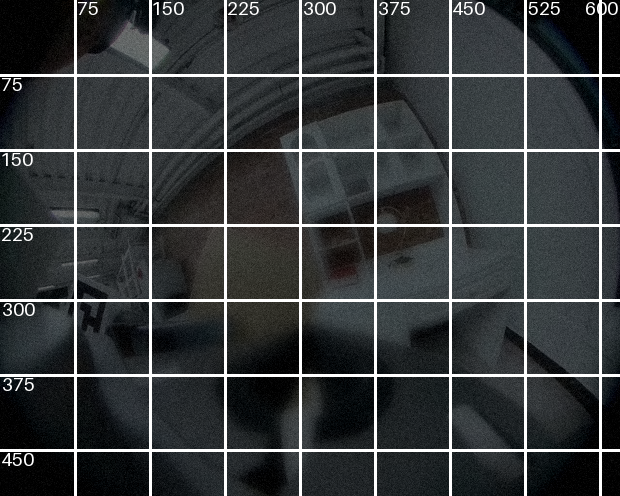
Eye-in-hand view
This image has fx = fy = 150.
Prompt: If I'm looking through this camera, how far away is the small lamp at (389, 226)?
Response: The small lamp at (389, 226) sits about 0.822m away.

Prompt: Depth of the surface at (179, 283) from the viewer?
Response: Roughly 1.634m.

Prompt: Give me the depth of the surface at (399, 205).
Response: That's 1.051m.

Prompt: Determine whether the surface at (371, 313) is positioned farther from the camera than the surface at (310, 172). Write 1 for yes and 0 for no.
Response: 0

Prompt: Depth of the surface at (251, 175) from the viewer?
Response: It's 1.387m away.

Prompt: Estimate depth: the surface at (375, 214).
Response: Approximately 1.111m.

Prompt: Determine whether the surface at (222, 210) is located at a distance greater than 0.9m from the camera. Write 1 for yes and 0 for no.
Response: 1

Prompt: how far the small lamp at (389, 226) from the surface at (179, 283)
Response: They're about 2.539m apart.

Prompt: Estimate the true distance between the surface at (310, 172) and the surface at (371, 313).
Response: 0.896m

